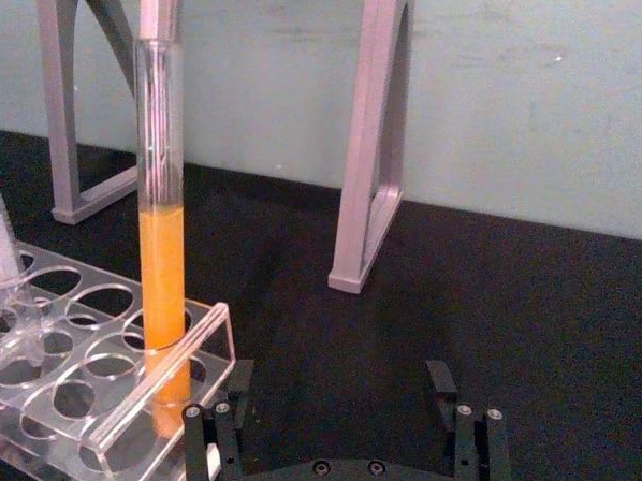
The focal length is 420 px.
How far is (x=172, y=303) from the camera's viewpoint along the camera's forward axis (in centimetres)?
19.2

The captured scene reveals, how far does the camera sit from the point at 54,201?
17.42 inches

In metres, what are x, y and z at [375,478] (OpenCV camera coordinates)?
(0.012, 0.054, 0.095)

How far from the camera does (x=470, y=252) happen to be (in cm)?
37.3

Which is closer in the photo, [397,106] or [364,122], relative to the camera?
[364,122]

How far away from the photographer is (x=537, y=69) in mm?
366

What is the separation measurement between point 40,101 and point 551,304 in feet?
2.205

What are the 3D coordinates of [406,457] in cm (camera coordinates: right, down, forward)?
(4.4, 11.1, 21.5)

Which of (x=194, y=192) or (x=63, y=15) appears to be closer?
(x=63, y=15)

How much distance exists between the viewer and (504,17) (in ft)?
1.164

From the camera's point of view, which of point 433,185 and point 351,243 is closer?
point 351,243

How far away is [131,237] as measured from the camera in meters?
0.384

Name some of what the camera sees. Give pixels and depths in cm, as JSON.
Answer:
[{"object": "test tube", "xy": [160, 241], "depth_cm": 18.5}, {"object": "rack", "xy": [114, 437], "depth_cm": 15.0}]

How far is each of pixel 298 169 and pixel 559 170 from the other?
270 millimetres

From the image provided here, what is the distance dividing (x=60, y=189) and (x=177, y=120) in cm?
29.0

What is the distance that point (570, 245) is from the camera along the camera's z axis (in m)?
0.387

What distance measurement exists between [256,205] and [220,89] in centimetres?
14.7

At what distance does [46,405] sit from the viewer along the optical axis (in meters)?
0.168
